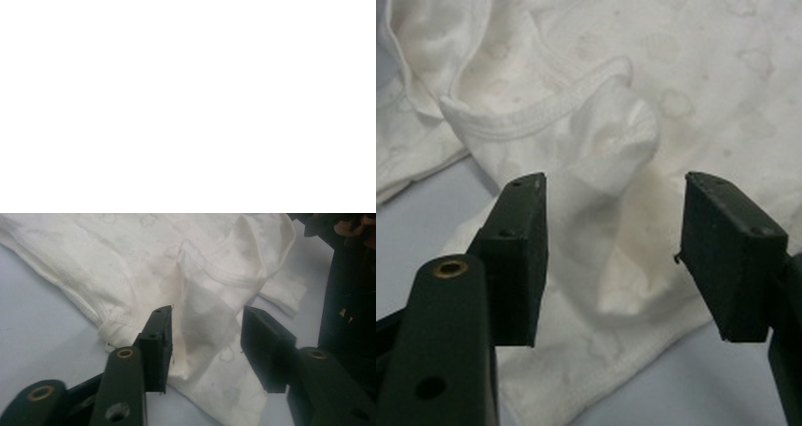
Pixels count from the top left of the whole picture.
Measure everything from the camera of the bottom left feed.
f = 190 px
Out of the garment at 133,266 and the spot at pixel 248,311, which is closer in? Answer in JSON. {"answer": "spot at pixel 248,311"}
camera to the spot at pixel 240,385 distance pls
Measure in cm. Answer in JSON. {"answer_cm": 15.4}
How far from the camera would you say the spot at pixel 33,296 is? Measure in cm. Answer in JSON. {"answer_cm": 13.1}
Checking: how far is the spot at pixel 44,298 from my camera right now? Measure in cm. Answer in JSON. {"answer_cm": 13.4}
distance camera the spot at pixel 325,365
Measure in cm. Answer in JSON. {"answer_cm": 6.5}
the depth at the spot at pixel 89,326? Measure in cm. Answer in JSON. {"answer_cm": 13.7}
